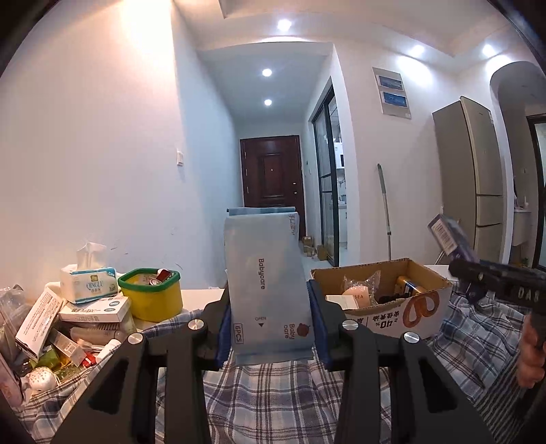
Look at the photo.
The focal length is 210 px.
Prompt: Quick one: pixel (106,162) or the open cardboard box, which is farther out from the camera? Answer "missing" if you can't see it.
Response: pixel (106,162)

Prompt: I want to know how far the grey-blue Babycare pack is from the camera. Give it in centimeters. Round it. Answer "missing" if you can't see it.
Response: about 10 cm

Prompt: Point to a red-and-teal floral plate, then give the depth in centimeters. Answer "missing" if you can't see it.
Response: missing

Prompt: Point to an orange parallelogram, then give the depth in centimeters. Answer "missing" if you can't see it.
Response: missing

